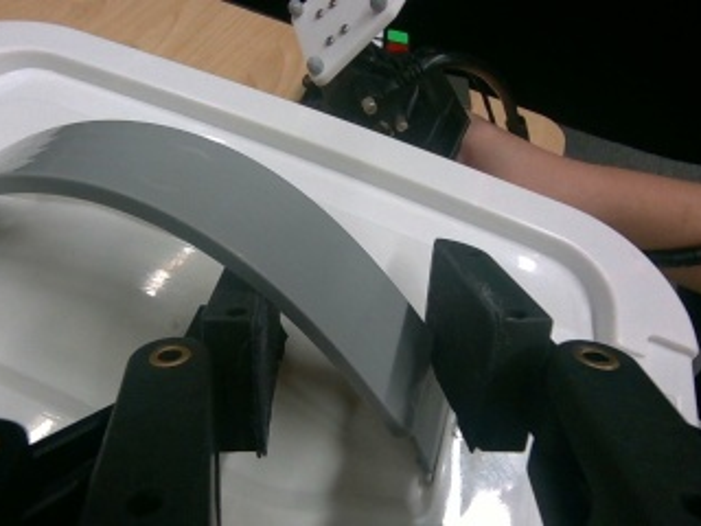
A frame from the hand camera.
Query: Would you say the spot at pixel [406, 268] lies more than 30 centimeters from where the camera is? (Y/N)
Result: N
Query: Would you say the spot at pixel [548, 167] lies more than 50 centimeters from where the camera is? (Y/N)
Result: N
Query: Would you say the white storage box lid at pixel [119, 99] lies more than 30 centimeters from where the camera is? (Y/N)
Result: N
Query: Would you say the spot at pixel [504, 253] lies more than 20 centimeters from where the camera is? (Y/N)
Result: N
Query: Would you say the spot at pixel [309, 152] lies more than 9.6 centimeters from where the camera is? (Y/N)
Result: Y
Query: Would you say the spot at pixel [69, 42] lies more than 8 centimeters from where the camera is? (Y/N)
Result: Y
